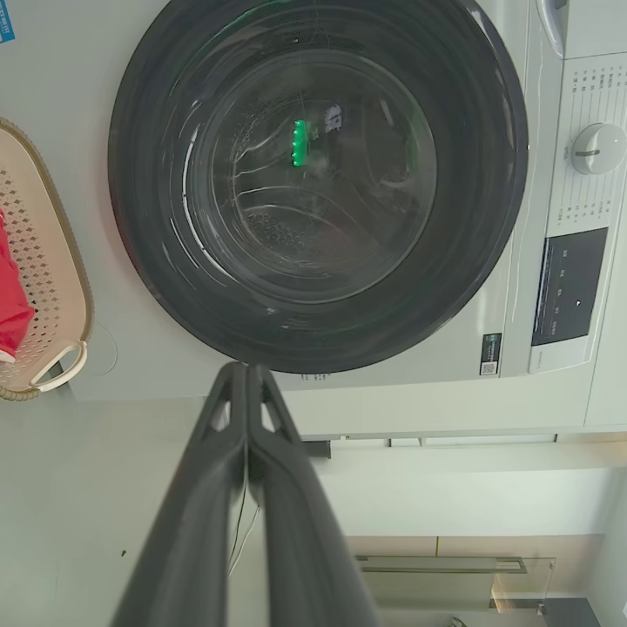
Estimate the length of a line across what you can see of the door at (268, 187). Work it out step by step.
True size: about 43.5 cm
Opposite edges: (109, 187), (522, 187)
Size in the image = 522 - 109 = 413 px
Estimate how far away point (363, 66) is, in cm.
41.9
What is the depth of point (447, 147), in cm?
43.8
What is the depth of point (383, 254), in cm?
50.7
